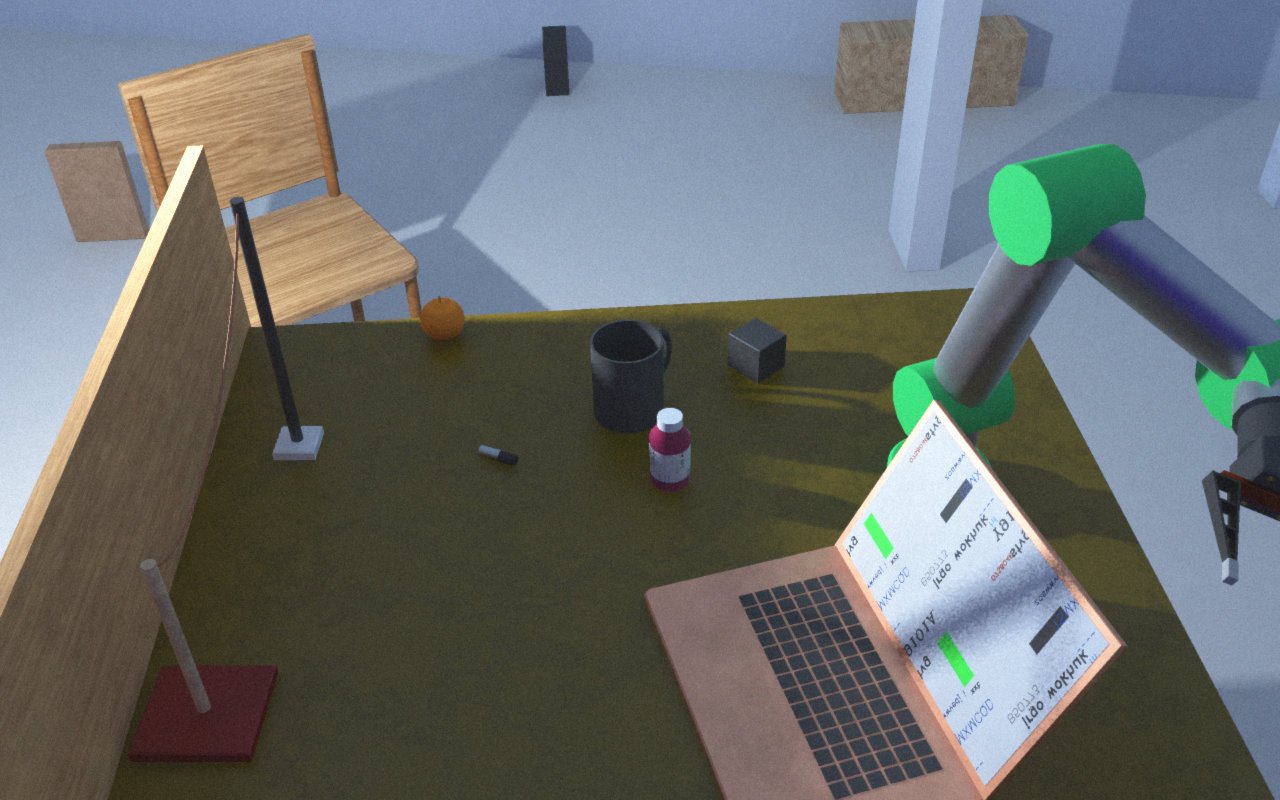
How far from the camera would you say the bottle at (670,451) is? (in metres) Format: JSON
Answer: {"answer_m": 1.46}
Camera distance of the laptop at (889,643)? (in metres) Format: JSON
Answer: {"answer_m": 1.30}
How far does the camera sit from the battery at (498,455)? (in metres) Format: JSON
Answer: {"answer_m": 1.54}
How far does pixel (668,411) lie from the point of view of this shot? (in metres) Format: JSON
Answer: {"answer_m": 1.46}
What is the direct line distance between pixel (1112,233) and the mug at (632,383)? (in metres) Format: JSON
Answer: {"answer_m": 0.62}
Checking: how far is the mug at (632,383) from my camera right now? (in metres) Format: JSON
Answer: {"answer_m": 1.54}
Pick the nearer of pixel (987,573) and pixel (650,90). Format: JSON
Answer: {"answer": "pixel (987,573)"}
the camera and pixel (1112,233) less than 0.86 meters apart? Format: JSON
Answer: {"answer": false}
